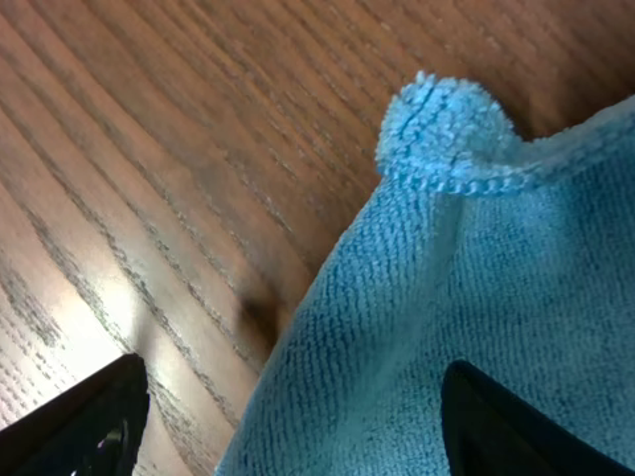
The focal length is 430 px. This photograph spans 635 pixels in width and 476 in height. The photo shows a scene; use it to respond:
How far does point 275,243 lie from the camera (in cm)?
12.8

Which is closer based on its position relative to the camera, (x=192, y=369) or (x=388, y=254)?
(x=388, y=254)

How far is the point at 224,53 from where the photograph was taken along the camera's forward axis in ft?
0.42

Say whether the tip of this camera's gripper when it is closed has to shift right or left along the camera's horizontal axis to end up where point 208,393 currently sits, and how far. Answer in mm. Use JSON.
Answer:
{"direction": "left", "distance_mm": 27}

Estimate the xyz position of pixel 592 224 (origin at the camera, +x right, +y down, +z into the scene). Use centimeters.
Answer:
(7.5, -0.4, 12.2)

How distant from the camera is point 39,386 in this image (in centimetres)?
13.0

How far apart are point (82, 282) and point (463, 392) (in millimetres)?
112

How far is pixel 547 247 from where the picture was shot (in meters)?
0.12

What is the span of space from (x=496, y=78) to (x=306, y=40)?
0.185 ft

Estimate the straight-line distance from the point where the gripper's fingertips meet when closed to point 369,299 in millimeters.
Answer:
28

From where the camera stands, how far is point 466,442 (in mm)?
85

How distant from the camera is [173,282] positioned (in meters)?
0.13

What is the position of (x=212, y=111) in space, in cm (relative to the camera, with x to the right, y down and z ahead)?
(-3.2, -3.8, 12.8)

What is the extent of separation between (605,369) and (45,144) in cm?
17.8

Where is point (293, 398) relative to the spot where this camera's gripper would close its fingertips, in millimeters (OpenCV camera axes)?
(0, 3, 4)

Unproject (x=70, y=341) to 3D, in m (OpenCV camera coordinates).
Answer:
(-0.078, 0.033, 0.130)

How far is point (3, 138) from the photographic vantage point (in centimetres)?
13.0

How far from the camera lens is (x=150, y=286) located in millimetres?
129

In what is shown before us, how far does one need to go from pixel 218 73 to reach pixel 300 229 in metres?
0.05

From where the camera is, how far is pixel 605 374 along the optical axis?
122 mm

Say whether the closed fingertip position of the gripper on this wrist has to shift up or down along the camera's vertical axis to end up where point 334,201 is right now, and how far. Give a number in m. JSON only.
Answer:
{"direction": "up", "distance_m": 0.045}

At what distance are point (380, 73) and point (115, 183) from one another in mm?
87

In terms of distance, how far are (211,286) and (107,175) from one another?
0.156 ft

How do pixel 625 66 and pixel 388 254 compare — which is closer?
pixel 388 254
